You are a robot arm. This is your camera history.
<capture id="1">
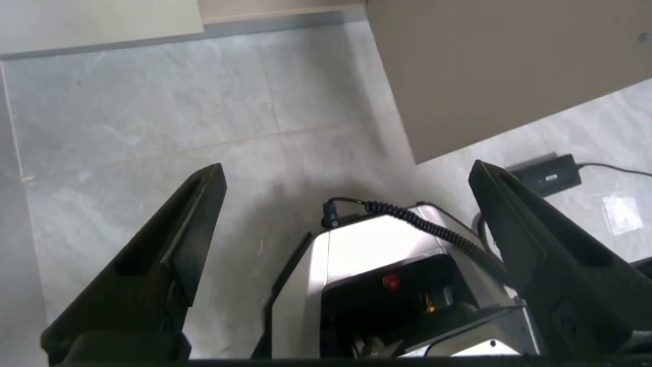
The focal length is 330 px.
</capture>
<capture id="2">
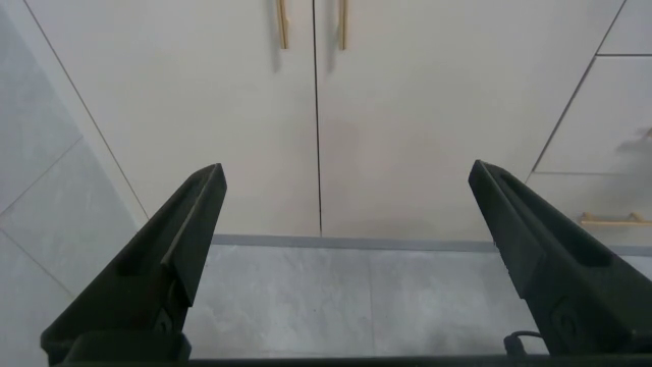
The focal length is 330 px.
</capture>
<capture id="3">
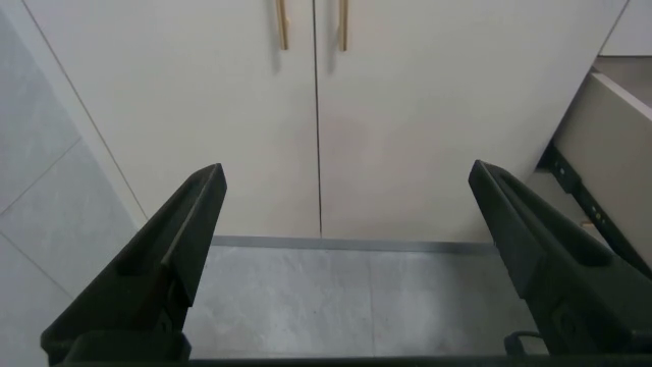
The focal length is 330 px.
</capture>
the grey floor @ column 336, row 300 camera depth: 718 mm.
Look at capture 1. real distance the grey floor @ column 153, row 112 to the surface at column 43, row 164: 233 mm.
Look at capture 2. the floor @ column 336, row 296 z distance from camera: 724 mm.
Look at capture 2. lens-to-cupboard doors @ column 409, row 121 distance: 478 mm.
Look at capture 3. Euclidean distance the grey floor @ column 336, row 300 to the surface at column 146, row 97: 526 mm.
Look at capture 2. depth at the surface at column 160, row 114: 486 mm.
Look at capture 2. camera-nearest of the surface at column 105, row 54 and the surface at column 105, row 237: The surface at column 105, row 54.
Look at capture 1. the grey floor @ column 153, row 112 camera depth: 715 mm.
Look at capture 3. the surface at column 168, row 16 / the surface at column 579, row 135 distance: 605 mm.
